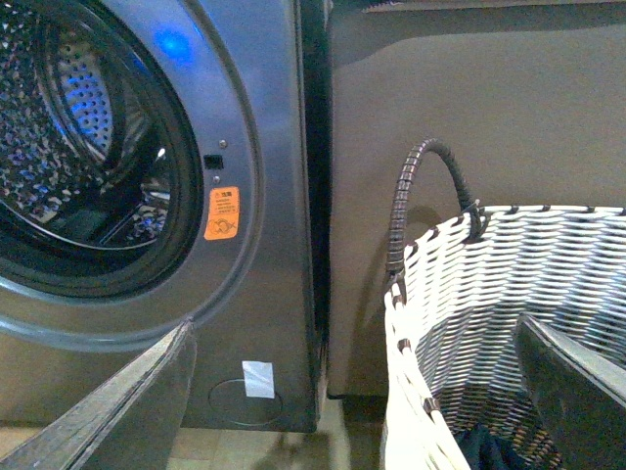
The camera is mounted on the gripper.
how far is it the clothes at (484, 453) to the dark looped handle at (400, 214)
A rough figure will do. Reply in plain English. distance from the clothes at (484, 453) to the dark looped handle at (400, 214) is roughly 38 centimeters
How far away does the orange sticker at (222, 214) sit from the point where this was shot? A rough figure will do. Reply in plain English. The distance between the lens and the orange sticker at (222, 214) is 42 centimeters.
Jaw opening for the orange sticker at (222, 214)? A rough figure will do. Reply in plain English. The orange sticker at (222, 214) has a width of 3 centimeters.
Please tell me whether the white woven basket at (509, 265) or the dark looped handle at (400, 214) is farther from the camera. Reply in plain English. Of the white woven basket at (509, 265) and the dark looped handle at (400, 214), the one farther from the camera is the white woven basket.
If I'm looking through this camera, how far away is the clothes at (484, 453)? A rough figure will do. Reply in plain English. The camera is separated from the clothes at (484, 453) by 48 centimeters.
